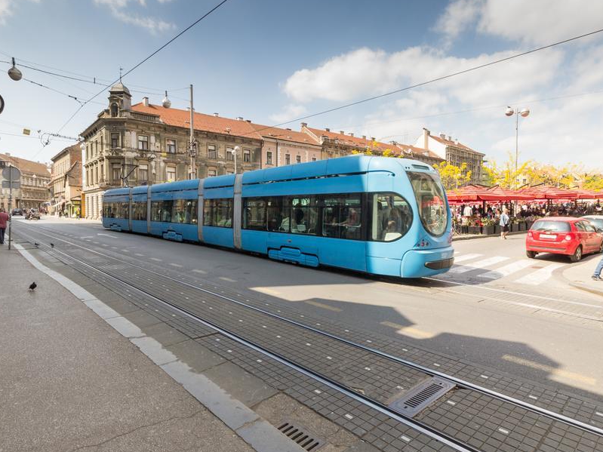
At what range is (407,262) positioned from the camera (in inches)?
335

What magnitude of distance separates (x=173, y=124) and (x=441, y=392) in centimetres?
5171

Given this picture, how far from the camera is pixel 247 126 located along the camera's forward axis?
59.2 m

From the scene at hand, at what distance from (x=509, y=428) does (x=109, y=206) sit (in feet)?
99.2

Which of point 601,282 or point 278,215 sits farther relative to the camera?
point 278,215

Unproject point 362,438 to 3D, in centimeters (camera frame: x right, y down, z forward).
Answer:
(50, 172, 299)

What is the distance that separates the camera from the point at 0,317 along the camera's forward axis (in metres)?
6.12

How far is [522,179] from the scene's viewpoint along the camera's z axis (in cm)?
4207

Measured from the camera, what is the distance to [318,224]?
1060 cm

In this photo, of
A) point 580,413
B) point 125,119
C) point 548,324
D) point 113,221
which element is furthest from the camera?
point 125,119

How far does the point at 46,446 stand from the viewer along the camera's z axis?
9.32 feet

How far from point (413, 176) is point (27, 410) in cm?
794

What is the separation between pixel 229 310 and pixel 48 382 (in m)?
2.94

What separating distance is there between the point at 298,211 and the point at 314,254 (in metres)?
1.47

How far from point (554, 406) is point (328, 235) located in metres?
7.23

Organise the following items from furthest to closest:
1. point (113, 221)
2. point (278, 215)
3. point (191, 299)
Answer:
point (113, 221) → point (278, 215) → point (191, 299)

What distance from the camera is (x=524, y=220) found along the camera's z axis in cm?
2780

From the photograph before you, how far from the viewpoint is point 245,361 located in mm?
4421

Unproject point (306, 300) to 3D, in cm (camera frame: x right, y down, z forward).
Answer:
(10, 146, 724)

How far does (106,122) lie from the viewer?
4653cm

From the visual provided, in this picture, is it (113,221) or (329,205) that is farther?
(113,221)

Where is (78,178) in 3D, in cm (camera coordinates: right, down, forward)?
(-4183, -901, 7143)

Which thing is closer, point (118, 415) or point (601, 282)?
point (118, 415)
